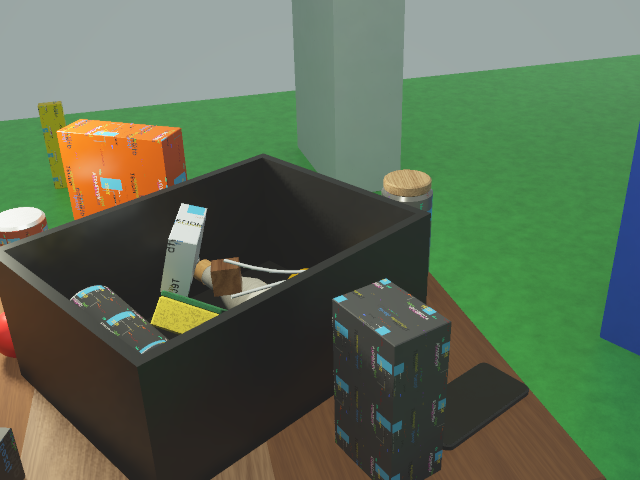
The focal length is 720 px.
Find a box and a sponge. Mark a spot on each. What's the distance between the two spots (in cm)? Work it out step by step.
Box: pixel (183, 249), depth ≈ 80.3 cm
Sponge: pixel (181, 313), depth ≈ 73.4 cm
Gap in the image plane ≈ 6.5 cm
Depth gap = 80.3 - 73.4 = 6.9 cm
Straight-line distance = √(gap in the image plane² + depth gap²) = √(6.5² + 6.9²) = 9.5 cm
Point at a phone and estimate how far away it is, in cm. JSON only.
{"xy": [478, 402], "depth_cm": 79.2}
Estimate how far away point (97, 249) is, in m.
0.874
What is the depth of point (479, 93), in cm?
514.0
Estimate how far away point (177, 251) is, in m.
0.804
